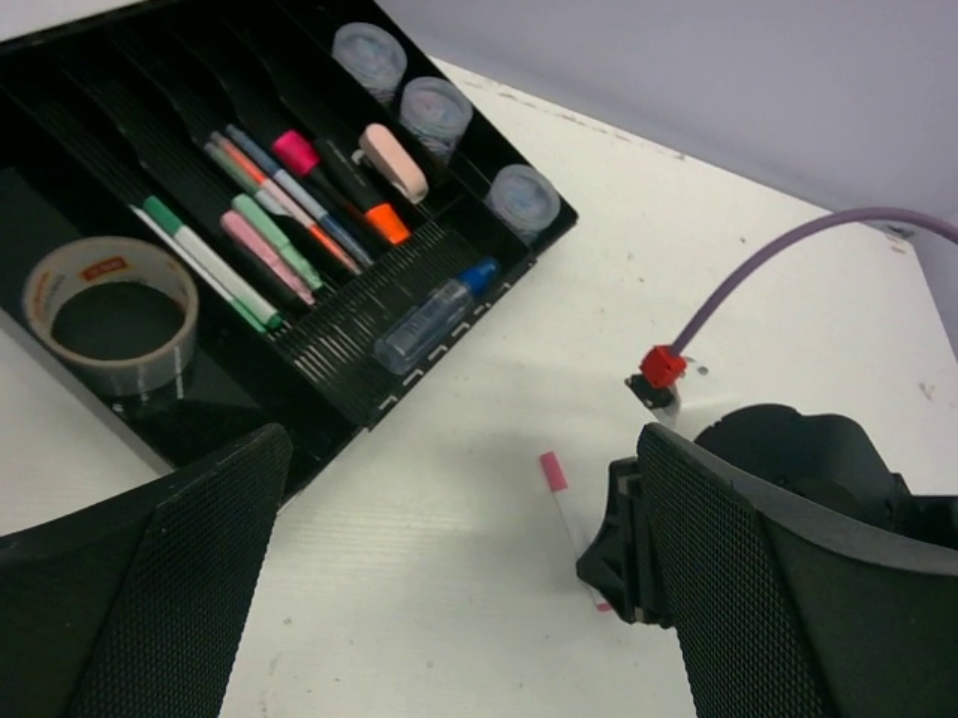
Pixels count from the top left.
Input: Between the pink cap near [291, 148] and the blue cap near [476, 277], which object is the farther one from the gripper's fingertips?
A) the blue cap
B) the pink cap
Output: B)
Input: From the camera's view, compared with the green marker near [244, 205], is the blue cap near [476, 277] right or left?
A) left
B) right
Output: B)
